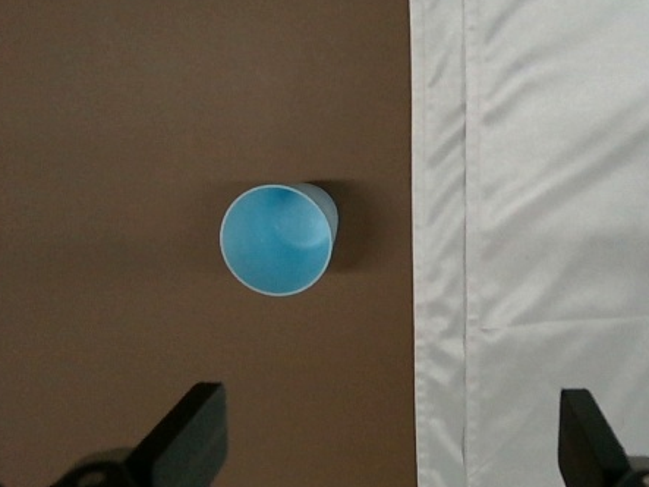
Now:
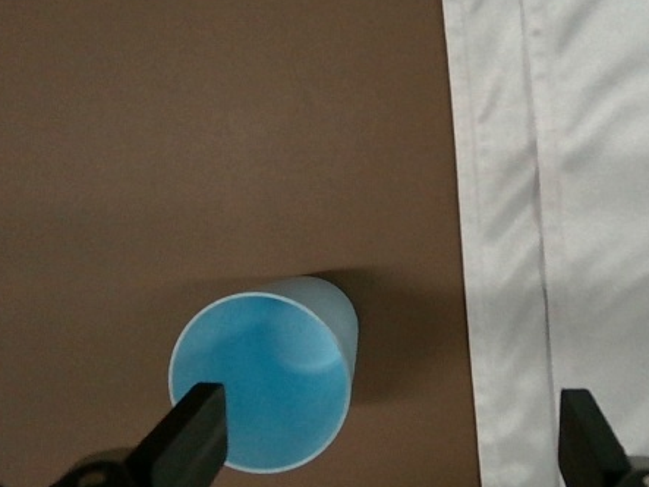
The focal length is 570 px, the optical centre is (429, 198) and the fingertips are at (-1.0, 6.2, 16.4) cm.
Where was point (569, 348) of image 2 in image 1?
[478, 243]
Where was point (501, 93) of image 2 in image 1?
[445, 67]
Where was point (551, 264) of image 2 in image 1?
[470, 186]
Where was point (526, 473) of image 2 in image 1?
[444, 324]
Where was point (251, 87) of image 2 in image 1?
[273, 49]
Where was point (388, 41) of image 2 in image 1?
[371, 25]
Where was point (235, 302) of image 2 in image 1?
[260, 192]
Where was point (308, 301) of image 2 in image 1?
[308, 193]
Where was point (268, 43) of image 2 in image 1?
[286, 18]
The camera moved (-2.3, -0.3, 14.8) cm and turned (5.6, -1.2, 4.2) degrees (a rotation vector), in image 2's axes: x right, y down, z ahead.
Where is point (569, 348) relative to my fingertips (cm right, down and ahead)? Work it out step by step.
Match in image 1: (478, 243)
Lens distortion: small
With the camera's turn undone = (478, 243) rotated by (-5.6, 1.2, -4.2) degrees = (496, 296)
Disparity in x = 496 - 569 = -73 px
Pixels from centre = 496 - 429 = 67 px
Depth = (focal length * move right - pixels from centre * move ahead) / disparity = (570 * (-2.3) - 67 * 14.8) / (-73) = (-1311 - 991.6) / (-73) = -2302.6 / (-73) = 31.5 cm
Right of the camera = (x - centre x) * depth / focal length = (569 - 429) * 31.5 / 570 = 7.7 cm
Down from the camera = (y - centre y) * depth / focal length = (348 - 198) * 31.5 / 570 = 8.3 cm
From the fingertips = (right, down, depth) - fingertips = (7.7, 8.3, 31.5) - (-1.0, 6.2, 16.4) = (8.7, 2.1, 15.1) cm
Between the fingers? no
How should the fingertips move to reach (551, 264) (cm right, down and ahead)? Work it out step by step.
Match in image 1: (470, 186)
Lens distortion: small
With the camera's turn undone = (470, 186) rotated by (-5.6, 1.2, -4.2) degrees = (483, 238)
Disparity in x = 483 - 551 = -68 px
Pixels from centre = 483 - 429 = 54 px
Depth = (focal length * move right - pixels from centre * move ahead) / disparity = (570 * (-2.3) - 54 * 14.8) / (-68) = (-1311 - 799.2) / (-68) = -2110.2 / (-68) = 31.0 cm
Right of the camera = (x - centre x) * depth / focal length = (551 - 429) * 31.0 / 570 = 6.6 cm
Down from the camera = (y - centre y) * depth / focal length = (264 - 198) * 31.0 / 570 = 3.6 cm
From the fingertips = (right, down, depth) - fingertips = (6.6, 3.6, 31.0) - (-1.0, 6.2, 16.4) = (7.6, -2.6, 14.6) cm
Between the fingers? no
